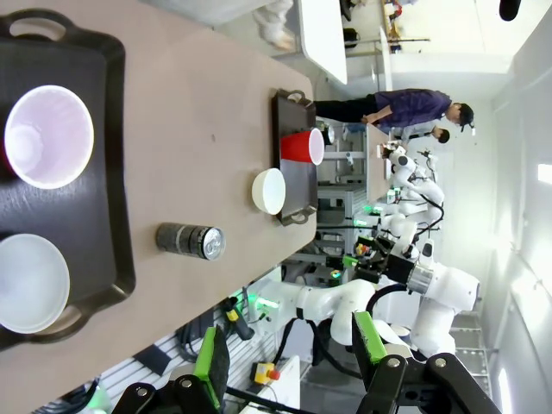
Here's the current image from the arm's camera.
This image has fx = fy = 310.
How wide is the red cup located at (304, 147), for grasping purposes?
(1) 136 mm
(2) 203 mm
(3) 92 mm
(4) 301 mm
(3)
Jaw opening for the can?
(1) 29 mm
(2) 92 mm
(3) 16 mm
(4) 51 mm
(4)
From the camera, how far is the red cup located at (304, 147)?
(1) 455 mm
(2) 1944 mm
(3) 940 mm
(3)
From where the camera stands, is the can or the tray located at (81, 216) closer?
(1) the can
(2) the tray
(2)
